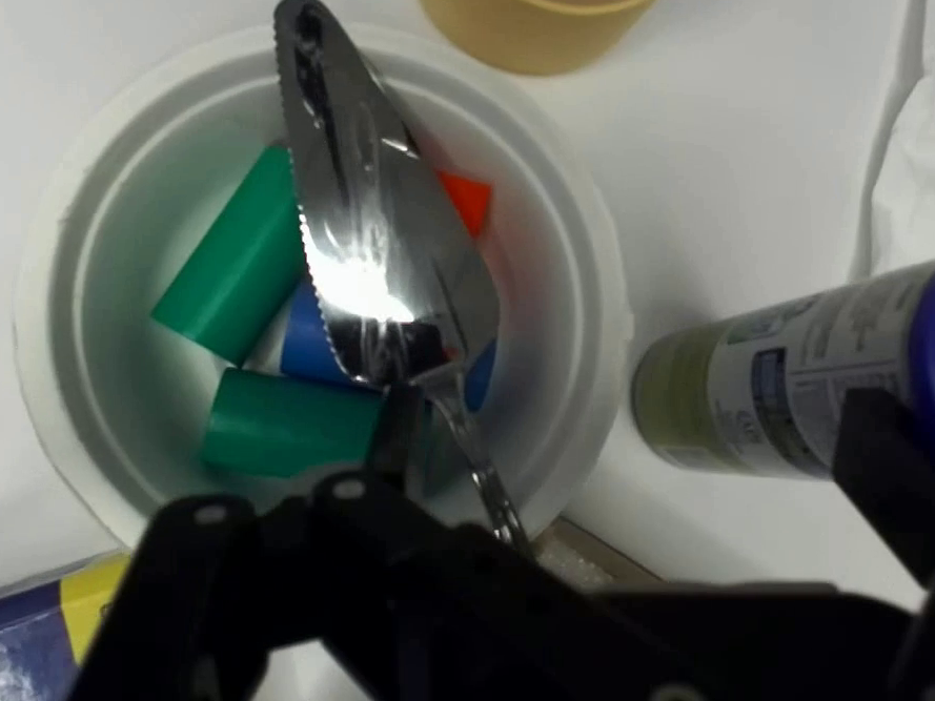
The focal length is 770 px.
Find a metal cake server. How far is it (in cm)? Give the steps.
Position in the image: (403, 282)
Opposite edges: (319, 298), (478, 254)
Span in the image = √((478 − 319)² + (298 − 254)²) = 165 px
Physical span ≈ 4.4 cm
Distance from the camera = focal length × physical span / span in the image = 770 × 4.4 / 165 = 20.5 cm
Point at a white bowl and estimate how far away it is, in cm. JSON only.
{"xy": [118, 376], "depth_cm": 19.9}
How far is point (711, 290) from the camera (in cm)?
29.0
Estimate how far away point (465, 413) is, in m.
0.205
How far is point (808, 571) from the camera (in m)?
0.282
